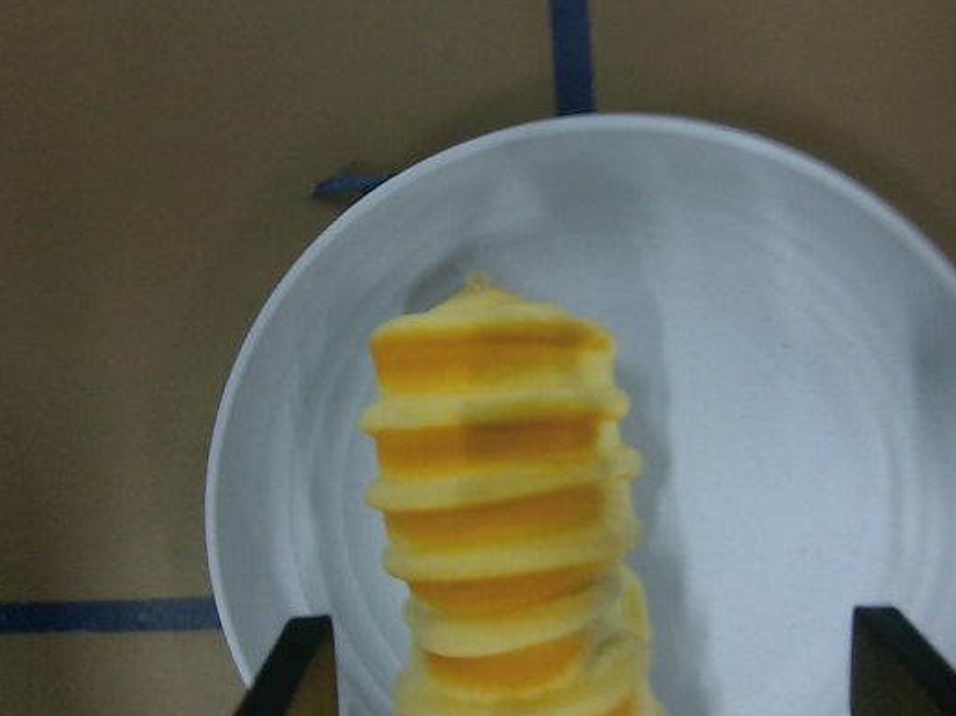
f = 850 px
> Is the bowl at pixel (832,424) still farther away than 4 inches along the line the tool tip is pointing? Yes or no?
no
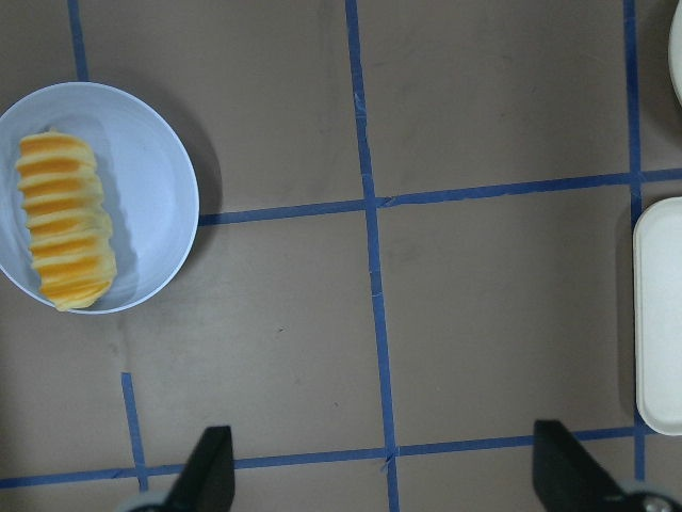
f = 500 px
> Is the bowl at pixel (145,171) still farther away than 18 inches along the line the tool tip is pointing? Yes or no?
no
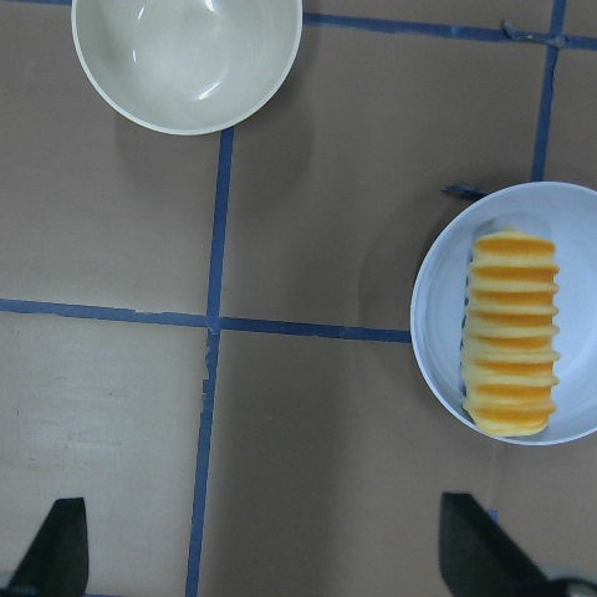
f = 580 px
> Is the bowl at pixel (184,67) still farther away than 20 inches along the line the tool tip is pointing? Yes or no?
no
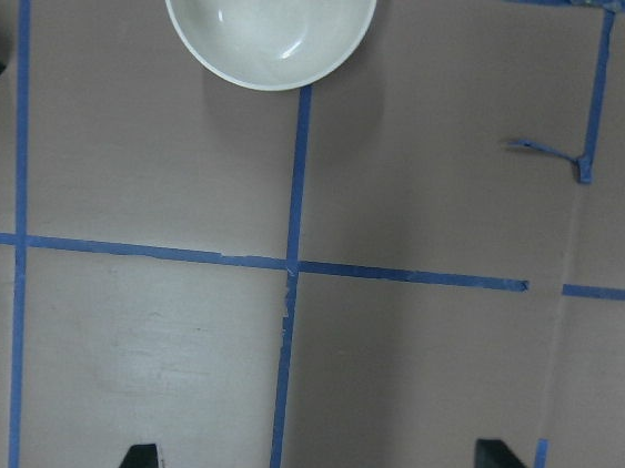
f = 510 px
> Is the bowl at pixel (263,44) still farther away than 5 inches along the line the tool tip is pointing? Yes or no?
yes
